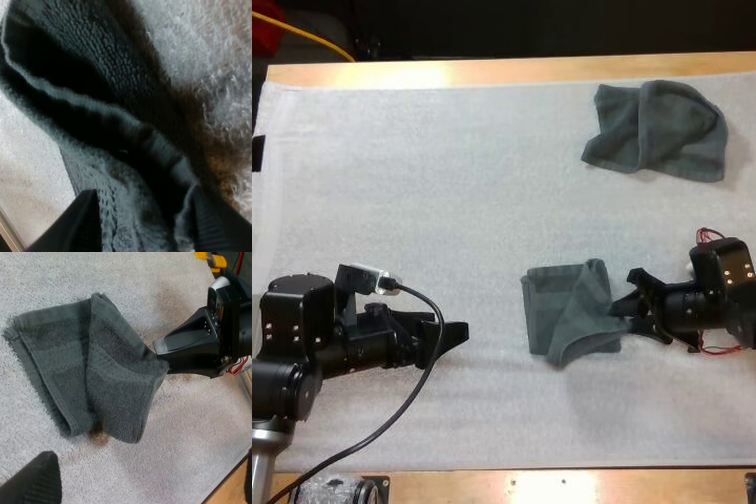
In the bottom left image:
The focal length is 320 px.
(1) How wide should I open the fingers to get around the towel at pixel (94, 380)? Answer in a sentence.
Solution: Measured across, the towel at pixel (94, 380) comes to 6.7 inches.
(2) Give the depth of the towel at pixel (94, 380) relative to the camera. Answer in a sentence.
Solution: Seen from the camera, the towel at pixel (94, 380) lies at a depth of 13.7 inches.
